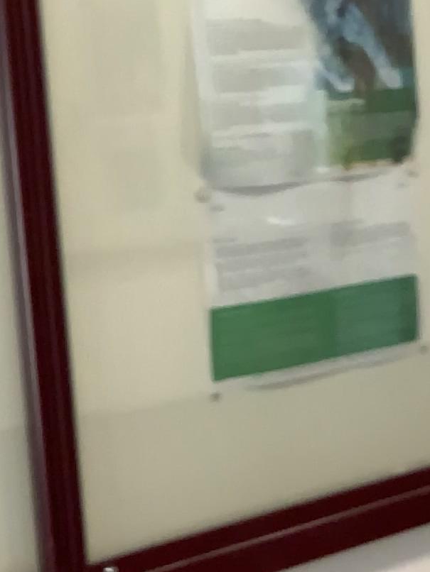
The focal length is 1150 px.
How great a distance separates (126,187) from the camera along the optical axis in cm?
156

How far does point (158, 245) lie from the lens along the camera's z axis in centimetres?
160

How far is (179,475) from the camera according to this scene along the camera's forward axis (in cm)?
165

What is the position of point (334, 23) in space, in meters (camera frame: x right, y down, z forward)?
(0.18, -0.39, 1.73)

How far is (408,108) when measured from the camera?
184 centimetres

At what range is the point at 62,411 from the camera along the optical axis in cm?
150

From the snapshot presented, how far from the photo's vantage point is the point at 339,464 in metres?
1.83

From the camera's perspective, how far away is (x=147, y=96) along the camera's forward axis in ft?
5.16

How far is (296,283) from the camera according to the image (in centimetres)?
174

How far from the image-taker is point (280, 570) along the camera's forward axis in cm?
180
